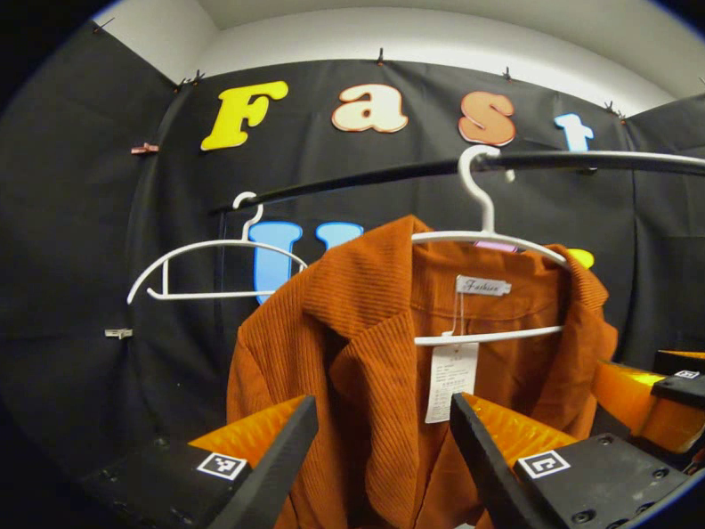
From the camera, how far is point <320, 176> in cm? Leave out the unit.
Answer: 77.8
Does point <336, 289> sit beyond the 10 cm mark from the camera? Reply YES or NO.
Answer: YES
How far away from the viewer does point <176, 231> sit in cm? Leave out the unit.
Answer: 80.5
